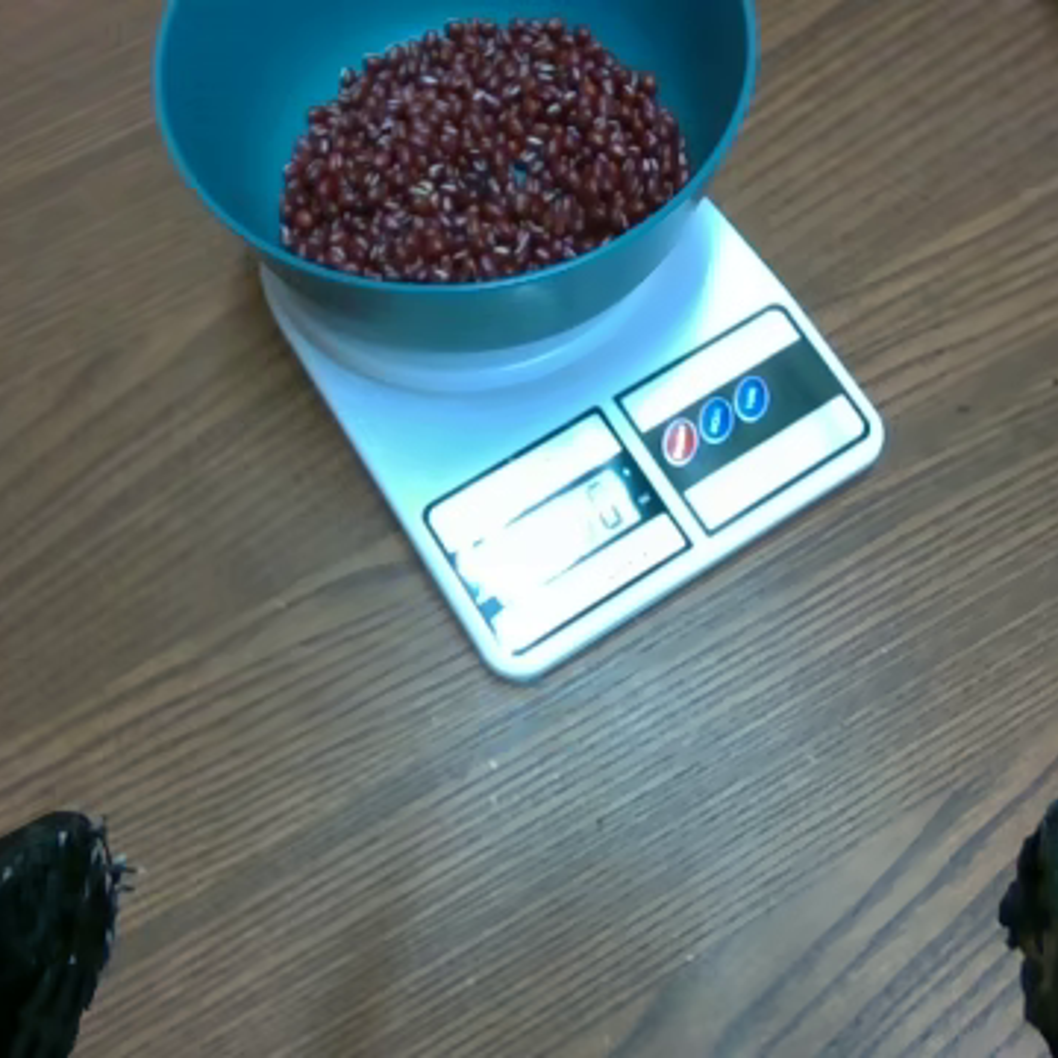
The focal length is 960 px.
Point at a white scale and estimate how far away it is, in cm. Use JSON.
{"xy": [589, 456], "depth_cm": 30.9}
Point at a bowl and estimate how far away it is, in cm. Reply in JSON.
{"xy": [251, 54], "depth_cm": 29.5}
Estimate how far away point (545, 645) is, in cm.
29.3
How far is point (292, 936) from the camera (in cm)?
27.9
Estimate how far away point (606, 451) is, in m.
0.309
